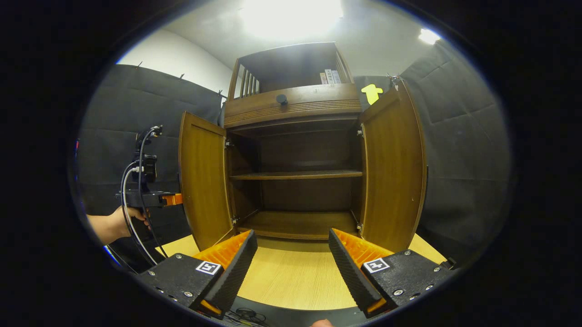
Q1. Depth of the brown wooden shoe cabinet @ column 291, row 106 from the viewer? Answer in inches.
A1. 19.7 in

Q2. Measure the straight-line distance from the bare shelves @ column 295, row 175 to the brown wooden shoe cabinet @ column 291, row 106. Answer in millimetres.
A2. 290 mm

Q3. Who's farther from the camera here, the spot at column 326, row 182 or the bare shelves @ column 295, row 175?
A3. The spot at column 326, row 182

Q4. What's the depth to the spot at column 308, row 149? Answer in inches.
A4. 33.3 in

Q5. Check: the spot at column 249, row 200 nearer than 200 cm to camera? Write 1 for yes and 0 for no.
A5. 1

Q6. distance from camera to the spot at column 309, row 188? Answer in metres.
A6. 0.875 m

